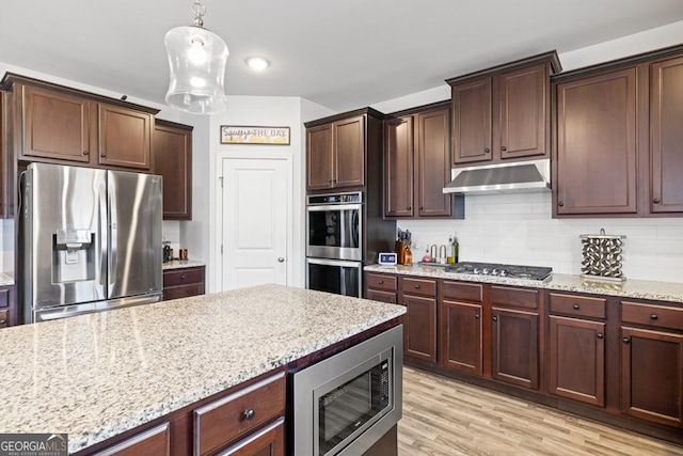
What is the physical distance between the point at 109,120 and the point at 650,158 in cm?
424

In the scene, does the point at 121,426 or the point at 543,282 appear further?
the point at 543,282

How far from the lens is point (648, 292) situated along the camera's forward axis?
7.28 ft

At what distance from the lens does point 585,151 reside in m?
2.62

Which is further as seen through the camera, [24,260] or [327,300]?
[24,260]

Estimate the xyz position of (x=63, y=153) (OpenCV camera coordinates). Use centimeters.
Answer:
(-227, -61, 291)

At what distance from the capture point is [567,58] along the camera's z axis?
9.66ft

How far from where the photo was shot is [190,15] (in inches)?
93.3

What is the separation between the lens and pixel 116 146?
3211 millimetres

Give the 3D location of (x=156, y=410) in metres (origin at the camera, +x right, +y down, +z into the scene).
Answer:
(-0.42, 0.41, 0.81)

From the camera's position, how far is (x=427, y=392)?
2822mm

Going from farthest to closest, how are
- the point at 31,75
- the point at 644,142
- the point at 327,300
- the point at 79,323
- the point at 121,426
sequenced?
the point at 31,75 → the point at 644,142 → the point at 327,300 → the point at 79,323 → the point at 121,426

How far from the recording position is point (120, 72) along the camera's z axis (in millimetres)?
3232

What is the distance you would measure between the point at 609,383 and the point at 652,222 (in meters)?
1.22

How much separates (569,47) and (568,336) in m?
2.24

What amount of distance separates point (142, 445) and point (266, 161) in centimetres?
333

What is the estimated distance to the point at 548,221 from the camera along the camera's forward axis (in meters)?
3.05

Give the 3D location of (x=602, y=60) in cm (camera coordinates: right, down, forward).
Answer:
(204, -131, 279)

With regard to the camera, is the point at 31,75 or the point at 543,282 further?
the point at 31,75

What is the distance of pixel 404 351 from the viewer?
3254 mm

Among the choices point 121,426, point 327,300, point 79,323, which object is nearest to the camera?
point 121,426

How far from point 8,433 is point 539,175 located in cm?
301

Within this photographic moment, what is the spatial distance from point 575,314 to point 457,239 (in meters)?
1.30
